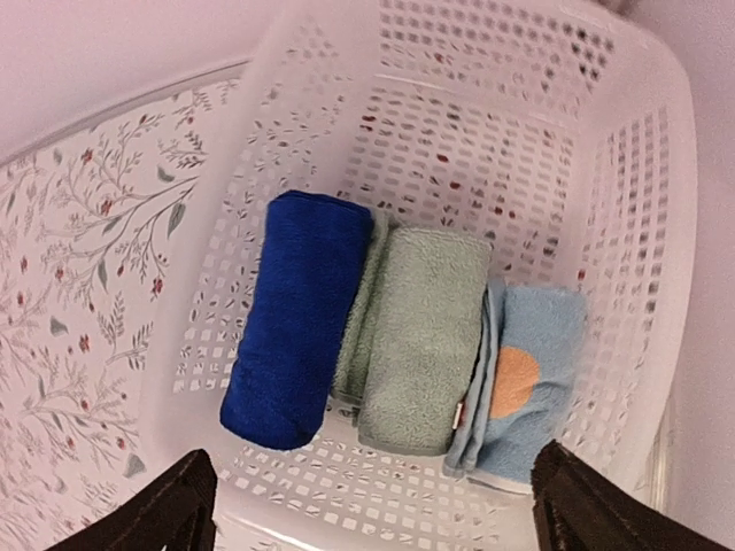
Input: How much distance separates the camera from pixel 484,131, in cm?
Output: About 28.7cm.
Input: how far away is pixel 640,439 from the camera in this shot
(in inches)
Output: About 6.1in.
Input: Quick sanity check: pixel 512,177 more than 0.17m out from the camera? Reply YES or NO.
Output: YES.
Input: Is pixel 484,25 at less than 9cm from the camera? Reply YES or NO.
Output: NO.
